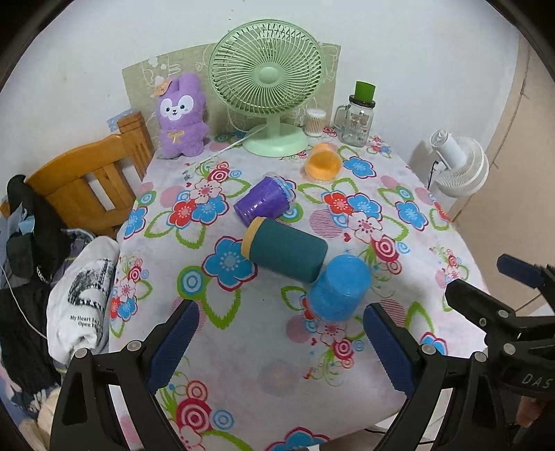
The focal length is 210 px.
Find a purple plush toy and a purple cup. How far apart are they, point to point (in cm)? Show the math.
Purple plush toy: pixel (180, 115), depth ≈ 41.0 cm
Purple cup: pixel (263, 202), depth ≈ 32.0 cm
Gap in the image plane ≈ 32.7 cm
Depth gap = 41.0 − 32.0 = 9.0 cm
Straight-line distance = √(gap in the image plane² + depth gap²) = √(32.7² + 9.0²) = 33.9 cm
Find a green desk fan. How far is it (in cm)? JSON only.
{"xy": [267, 87], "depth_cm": 31.1}
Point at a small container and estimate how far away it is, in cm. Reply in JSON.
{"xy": [314, 121], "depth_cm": 52.0}
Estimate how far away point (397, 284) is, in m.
0.300
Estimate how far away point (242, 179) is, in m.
0.437
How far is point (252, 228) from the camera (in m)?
0.287
